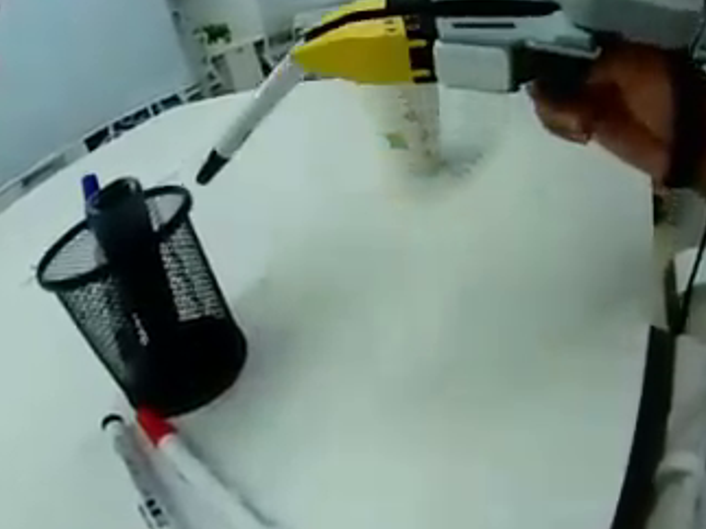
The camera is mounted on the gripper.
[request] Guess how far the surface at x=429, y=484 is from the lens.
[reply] Maybe 16.9cm.
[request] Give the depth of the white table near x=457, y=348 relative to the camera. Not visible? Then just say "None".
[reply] 22.9cm from the camera.
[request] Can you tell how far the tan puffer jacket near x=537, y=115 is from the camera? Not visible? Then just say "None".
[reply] None
